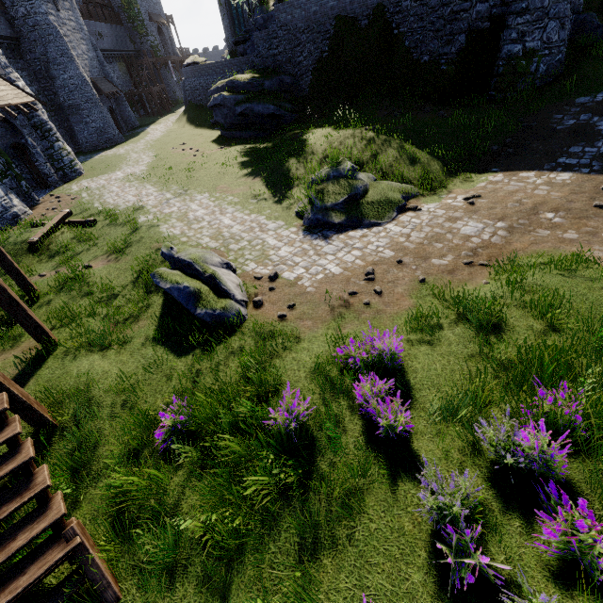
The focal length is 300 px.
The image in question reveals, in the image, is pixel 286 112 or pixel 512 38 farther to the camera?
pixel 286 112

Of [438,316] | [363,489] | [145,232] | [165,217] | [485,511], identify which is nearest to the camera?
[485,511]

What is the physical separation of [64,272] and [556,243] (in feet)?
44.1

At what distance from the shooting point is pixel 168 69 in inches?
1944

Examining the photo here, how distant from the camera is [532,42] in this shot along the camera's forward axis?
12438 millimetres

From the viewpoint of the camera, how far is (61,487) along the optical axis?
4.48 m

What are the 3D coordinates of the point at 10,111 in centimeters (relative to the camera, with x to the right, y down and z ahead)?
(-1513, -988, 1570)

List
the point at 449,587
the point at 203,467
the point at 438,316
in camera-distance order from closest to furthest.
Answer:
the point at 449,587 < the point at 203,467 < the point at 438,316

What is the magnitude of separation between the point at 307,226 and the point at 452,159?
22.6 ft

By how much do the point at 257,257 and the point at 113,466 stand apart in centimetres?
621

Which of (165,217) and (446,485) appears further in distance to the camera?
(165,217)

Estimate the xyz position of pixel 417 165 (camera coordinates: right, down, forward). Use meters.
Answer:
(4.74, -5.55, 12.29)

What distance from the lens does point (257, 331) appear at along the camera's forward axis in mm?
6664

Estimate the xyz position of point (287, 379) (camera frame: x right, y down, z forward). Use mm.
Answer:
(-241, 1372, 5320)

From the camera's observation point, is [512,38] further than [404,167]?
Yes

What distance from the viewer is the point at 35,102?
18922 millimetres

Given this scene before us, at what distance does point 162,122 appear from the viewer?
35.6 metres

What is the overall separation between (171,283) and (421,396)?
5.50 m

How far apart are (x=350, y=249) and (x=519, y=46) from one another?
41.3 ft

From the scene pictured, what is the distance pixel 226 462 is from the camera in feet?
13.3

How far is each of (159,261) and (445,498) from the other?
9580 millimetres

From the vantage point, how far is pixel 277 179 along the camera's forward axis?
14.4m

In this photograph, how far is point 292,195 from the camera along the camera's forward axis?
12.8 m
